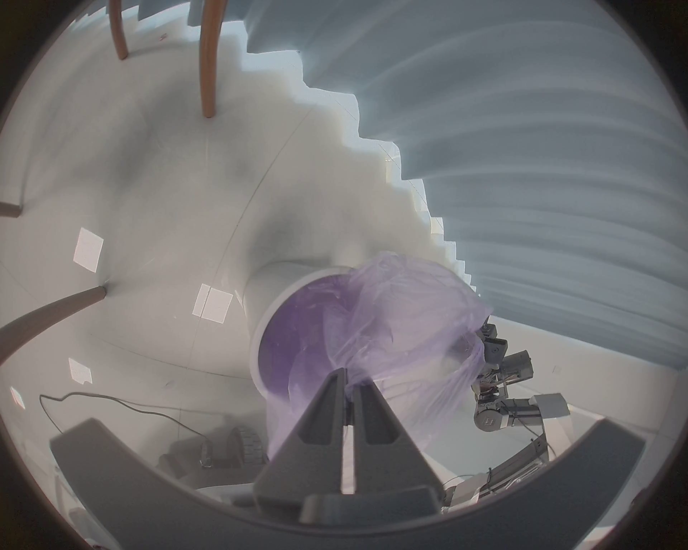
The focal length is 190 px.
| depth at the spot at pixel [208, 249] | 330 mm. |
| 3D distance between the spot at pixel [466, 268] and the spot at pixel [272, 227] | 1144 mm. |
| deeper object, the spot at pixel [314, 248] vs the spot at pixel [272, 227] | The spot at pixel [314, 248]. |
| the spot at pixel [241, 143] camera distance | 318 mm. |
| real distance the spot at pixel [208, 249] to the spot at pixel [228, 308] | 137 mm. |
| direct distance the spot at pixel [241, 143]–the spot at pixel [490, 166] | 595 mm. |
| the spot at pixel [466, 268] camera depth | 1049 mm. |
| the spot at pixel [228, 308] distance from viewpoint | 374 mm. |
